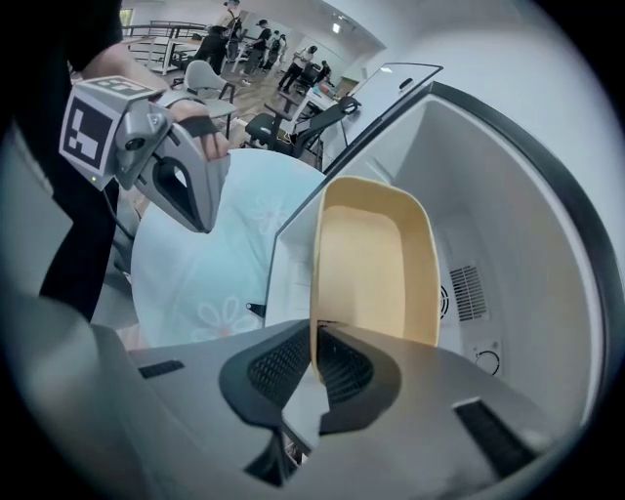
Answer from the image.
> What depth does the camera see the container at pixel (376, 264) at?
14.8 centimetres
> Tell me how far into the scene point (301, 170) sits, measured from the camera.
67.0 centimetres
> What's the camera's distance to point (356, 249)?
14.9 centimetres
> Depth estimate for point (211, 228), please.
14.9 centimetres
